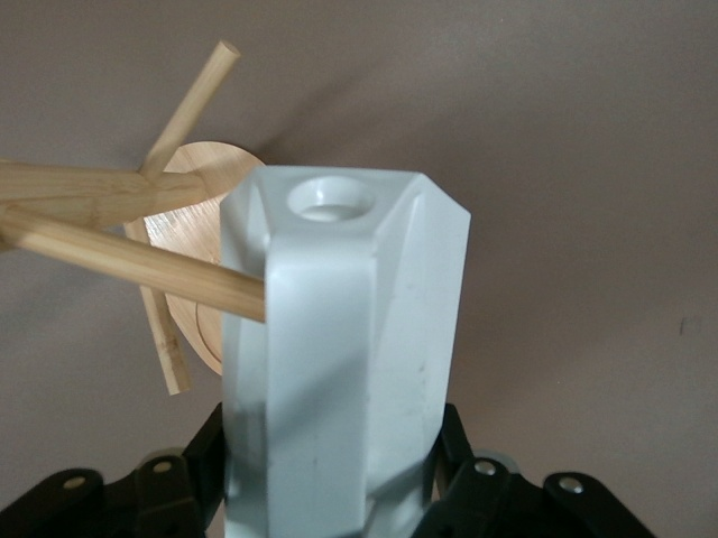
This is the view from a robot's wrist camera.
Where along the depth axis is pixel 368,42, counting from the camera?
Maybe 0.347 metres.
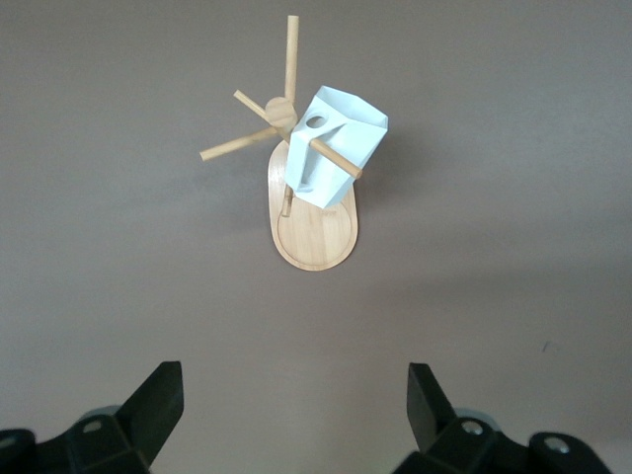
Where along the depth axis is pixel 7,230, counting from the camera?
Maybe 0.642 metres.
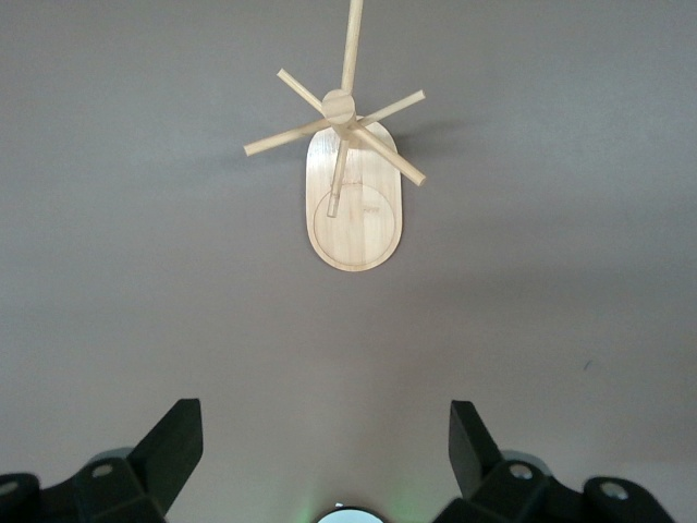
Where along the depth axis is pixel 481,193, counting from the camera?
Maybe 0.605 metres.
